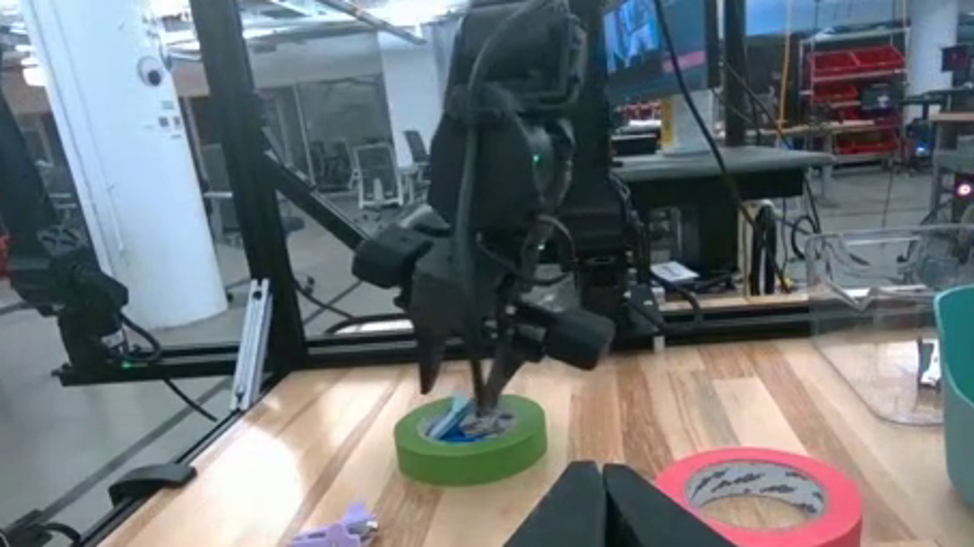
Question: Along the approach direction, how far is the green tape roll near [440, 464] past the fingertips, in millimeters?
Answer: 355 millimeters

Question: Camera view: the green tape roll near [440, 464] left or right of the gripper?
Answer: left

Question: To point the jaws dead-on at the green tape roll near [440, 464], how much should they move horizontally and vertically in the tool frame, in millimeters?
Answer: left: 81 millimeters, down: 186 millimeters

